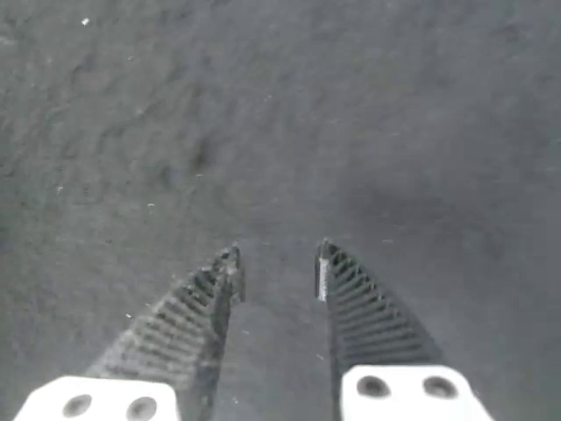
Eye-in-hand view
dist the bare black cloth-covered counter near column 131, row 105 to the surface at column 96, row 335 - 11.0 cm.
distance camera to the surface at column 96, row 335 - 19.3 cm.
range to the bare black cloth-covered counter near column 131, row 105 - 17.7 cm.
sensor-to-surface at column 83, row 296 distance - 19.0 cm.
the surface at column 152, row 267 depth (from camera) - 18.9 cm.
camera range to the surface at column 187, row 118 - 17.9 cm.
